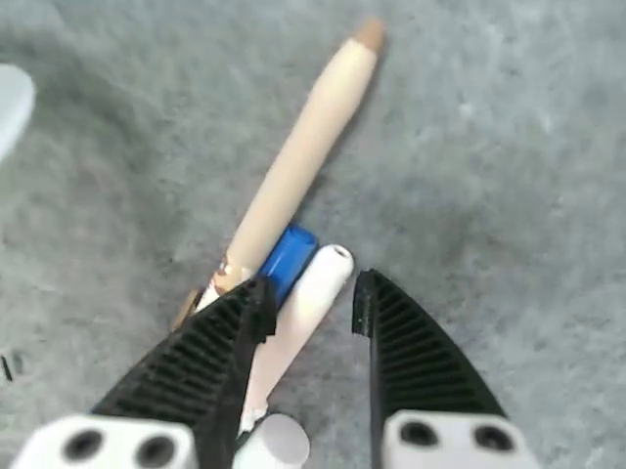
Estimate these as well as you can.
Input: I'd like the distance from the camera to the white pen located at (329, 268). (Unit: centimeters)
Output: 12.6 centimeters
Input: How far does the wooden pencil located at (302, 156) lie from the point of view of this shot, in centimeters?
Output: 11.2 centimeters
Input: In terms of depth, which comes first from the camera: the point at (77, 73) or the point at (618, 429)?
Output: the point at (77, 73)
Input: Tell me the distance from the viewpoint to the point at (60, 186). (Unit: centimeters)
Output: 12.1 centimeters
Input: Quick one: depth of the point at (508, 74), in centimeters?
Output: 10.2 centimeters
